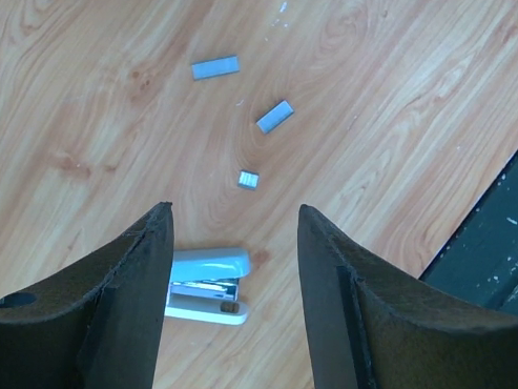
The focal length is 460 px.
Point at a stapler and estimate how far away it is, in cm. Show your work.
Location: (206, 269)
Edge pixels: (206, 321), (209, 249)
Size in pixels = √((209 - 206)² + (321 - 249)²) = 72 px
Real size ≈ 5.5 cm
Depth = focal length × real size / size in pixels = 460 × 5.5 / 72 = 35.1 cm
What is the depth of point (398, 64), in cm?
34.6
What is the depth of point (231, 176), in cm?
36.4
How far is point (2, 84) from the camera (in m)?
0.36
